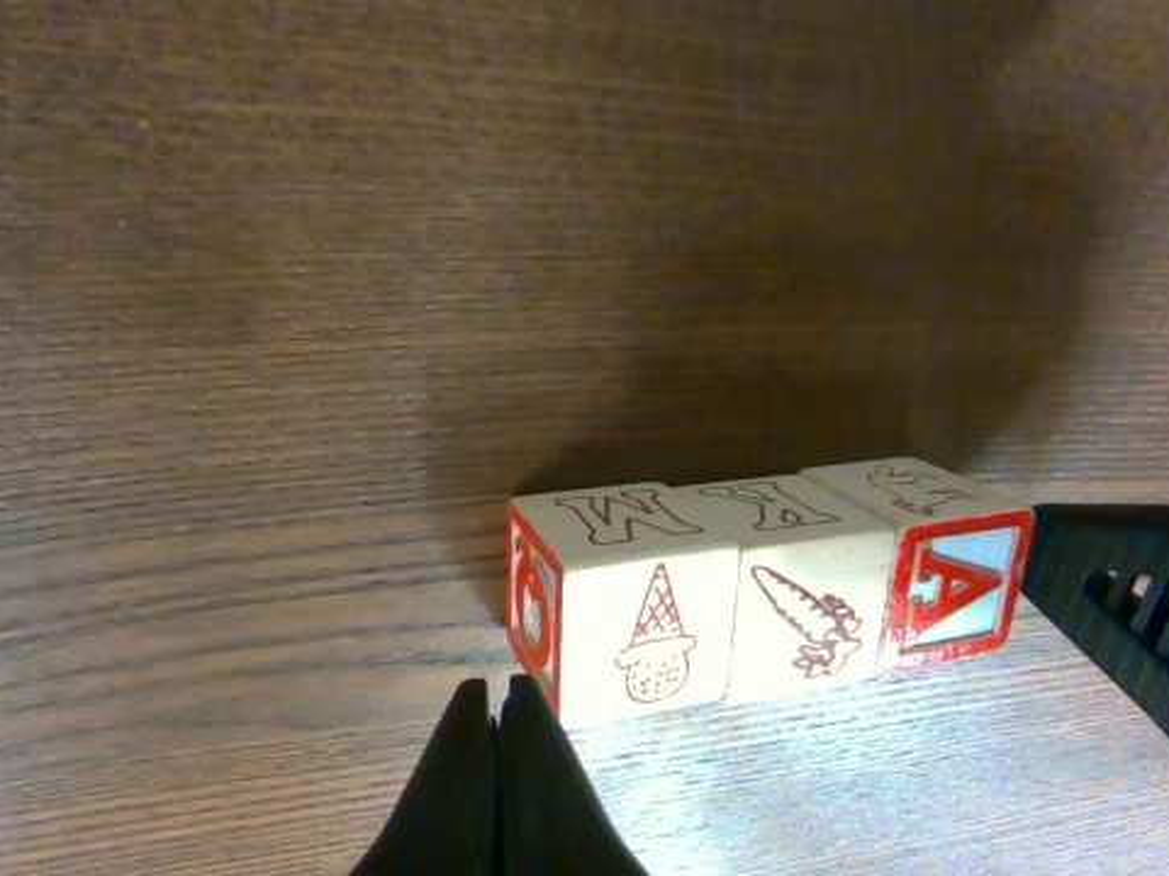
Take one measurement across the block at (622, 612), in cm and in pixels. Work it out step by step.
Real span ≈ 4.0 cm
Opposite edges: (622, 487), (622, 716)
Span in the image = 716 − 487 = 229 px
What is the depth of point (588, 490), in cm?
14.9
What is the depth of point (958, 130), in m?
0.150
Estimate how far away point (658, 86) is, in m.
0.132
